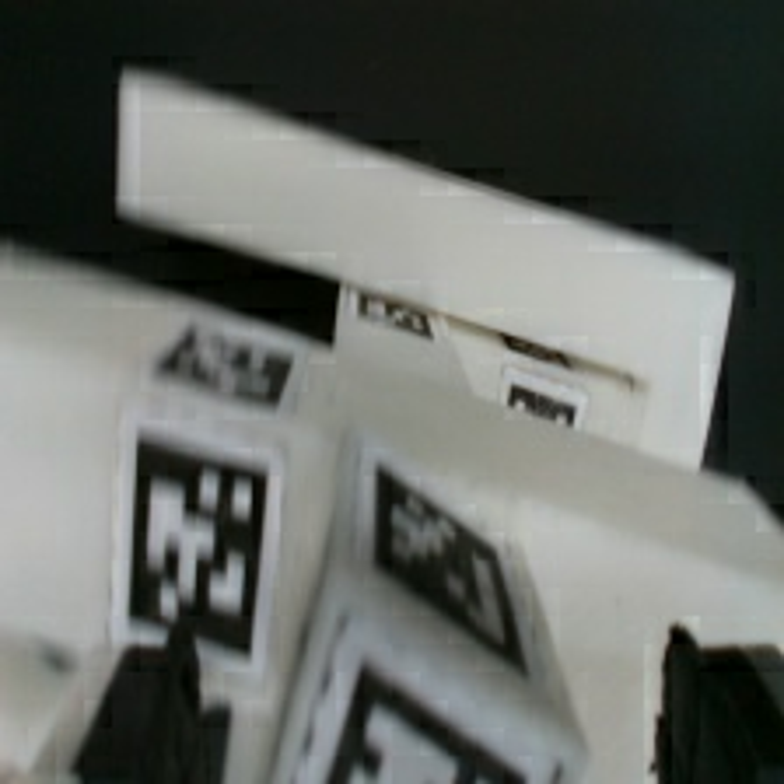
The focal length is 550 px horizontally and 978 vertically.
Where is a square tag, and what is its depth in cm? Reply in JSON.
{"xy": [201, 516], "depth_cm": 8.7}
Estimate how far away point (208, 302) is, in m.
0.179
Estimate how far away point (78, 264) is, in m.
0.175
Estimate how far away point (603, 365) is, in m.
0.161
